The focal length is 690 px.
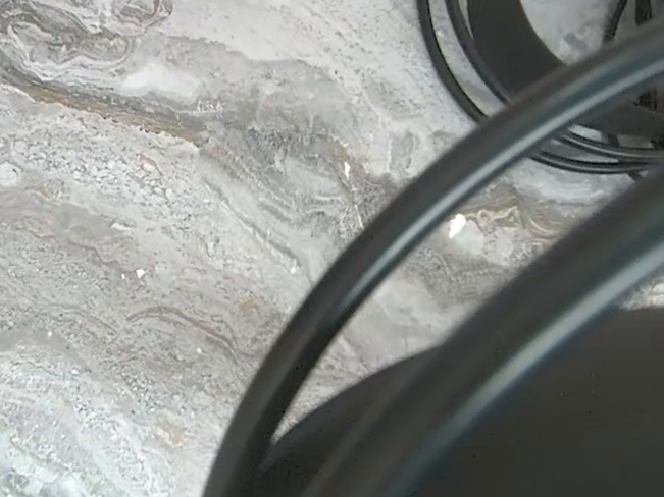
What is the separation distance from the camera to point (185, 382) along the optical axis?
29.8 cm

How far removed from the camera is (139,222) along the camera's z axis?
0.298 metres

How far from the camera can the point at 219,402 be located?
0.994 feet

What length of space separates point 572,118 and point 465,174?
0.012 metres

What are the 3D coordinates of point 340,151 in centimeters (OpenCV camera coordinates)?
(0.1, -4.4, 33.9)

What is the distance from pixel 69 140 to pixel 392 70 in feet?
0.537

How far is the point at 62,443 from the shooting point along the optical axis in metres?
0.276

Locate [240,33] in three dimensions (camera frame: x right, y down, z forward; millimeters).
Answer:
(-46, -98, 327)

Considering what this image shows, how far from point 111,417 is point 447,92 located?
223 millimetres

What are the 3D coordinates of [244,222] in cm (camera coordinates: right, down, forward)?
(-4.3, -1.1, 31.7)

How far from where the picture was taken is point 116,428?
0.285 metres

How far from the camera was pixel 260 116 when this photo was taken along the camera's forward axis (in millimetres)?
326

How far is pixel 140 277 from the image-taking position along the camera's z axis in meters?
0.296

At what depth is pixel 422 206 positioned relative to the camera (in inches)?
3.21

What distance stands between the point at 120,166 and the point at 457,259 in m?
0.169

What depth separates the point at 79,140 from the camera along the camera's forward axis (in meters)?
0.293

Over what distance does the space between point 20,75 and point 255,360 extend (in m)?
0.160
